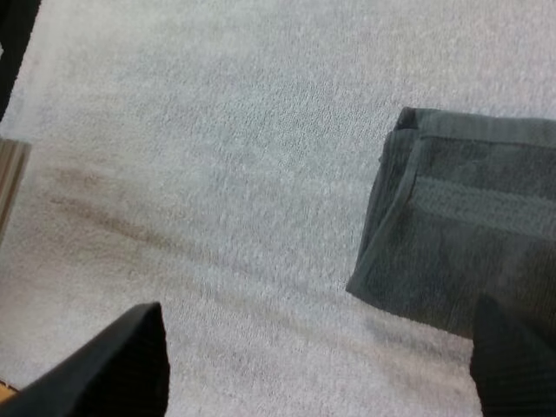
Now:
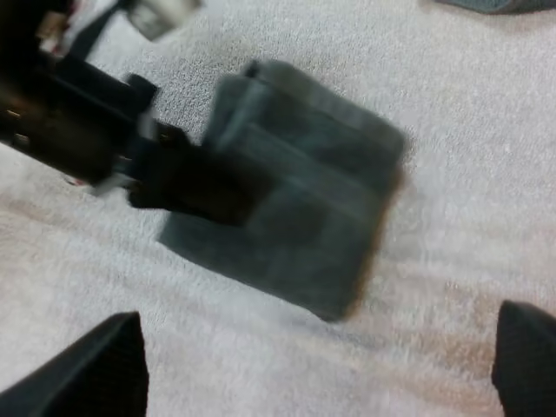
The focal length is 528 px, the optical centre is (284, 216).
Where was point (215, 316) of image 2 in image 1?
[308, 332]
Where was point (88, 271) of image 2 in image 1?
[181, 287]
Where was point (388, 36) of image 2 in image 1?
[478, 26]
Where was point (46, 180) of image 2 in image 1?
[137, 198]
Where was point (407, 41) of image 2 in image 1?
[500, 30]
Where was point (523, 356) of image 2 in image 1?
on the gripper
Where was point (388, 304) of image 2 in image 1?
hidden
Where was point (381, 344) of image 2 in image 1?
hidden
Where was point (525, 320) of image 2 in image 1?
on the gripper
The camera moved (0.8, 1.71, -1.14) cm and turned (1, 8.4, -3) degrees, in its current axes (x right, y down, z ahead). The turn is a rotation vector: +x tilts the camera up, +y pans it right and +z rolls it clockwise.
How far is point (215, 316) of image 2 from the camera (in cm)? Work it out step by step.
Same point in image 1: (308, 332)
Lens distortion: small
Corrected for the turn = (308, 332) rotated by (-1, -8.4, 3) degrees = (224, 341)
Disparity in y = 341 - 316 = 25 px
Pixels from centre = 341 - 216 = 125 px
Depth = (focal length * move down - pixels from centre * move ahead) / disparity = (528 * 1.71 - 125 * (-1.14)) / 25 = (902.88 - (-142.5)) / 25 = 1045.38 / 25 = 41.8 cm
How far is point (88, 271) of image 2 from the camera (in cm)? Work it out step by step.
Same point in image 1: (181, 287)
Lens distortion: small
Corrected for the turn = (181, 287) rotated by (-1, -8.4, 3) degrees = (93, 292)
Disparity in y = 292 - 271 = 21 px
Pixels from centre = 292 - 216 = 76 px
Depth = (focal length * move down - pixels from centre * move ahead) / disparity = (528 * 1.71 - 76 * (-1.14)) / 21 = (902.88 - (-86.64)) / 21 = 989.52 / 21 = 47.1 cm
